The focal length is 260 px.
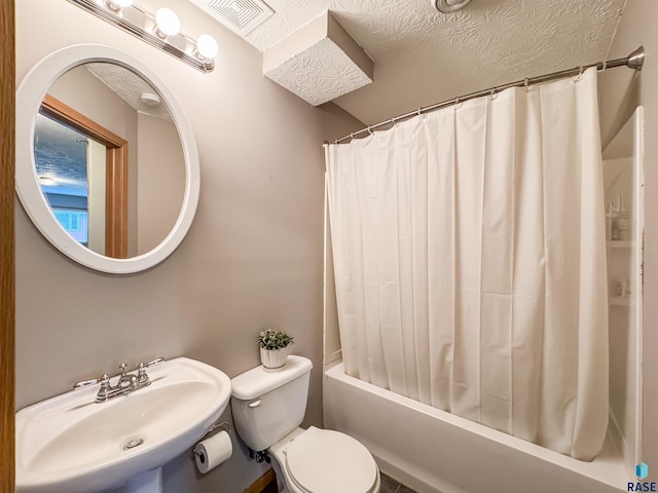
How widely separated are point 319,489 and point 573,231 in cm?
145

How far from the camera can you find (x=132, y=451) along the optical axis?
2.13 ft

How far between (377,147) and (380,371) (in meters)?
1.37

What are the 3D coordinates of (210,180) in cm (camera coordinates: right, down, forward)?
(-54, -30, 121)

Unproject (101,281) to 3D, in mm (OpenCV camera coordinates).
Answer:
(-775, 121, 900)

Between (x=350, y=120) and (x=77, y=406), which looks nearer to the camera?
(x=77, y=406)

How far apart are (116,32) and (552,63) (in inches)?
82.5

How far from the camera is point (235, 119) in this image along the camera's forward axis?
1.32m

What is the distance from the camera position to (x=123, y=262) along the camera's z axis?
0.94m

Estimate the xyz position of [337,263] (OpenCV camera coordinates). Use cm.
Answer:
(6, 11, 179)

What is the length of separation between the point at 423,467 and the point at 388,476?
0.26m

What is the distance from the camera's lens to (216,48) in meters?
1.14

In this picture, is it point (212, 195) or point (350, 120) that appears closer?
point (212, 195)

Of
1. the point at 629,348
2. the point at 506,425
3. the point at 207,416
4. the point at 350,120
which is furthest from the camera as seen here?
the point at 350,120

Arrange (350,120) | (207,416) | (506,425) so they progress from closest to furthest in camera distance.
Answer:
(207,416) < (506,425) < (350,120)

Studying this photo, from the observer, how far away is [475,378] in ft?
4.25

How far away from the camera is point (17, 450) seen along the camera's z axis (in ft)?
2.13

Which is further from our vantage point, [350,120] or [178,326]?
[350,120]

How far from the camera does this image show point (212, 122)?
122 centimetres

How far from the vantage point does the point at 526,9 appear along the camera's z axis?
1.14 meters

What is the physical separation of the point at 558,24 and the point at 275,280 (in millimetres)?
1840

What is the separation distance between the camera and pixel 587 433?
3.47 ft

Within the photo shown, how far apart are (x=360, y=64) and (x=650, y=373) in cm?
168
